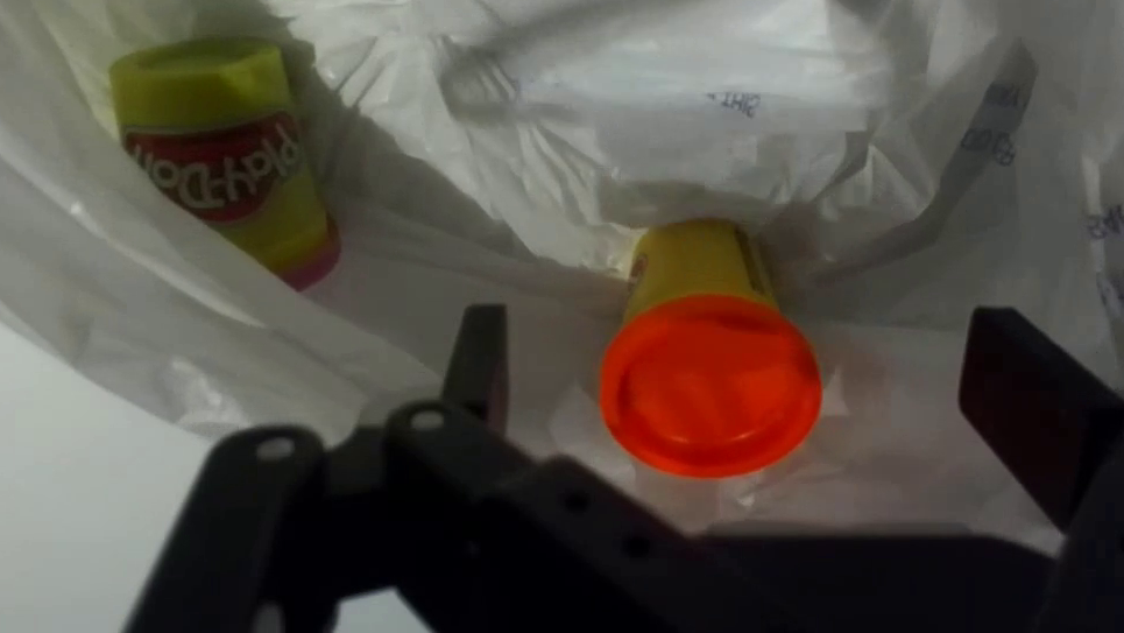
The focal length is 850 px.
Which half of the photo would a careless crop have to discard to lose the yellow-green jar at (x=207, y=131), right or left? Left.
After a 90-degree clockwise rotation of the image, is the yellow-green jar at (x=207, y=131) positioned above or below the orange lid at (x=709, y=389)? Above.
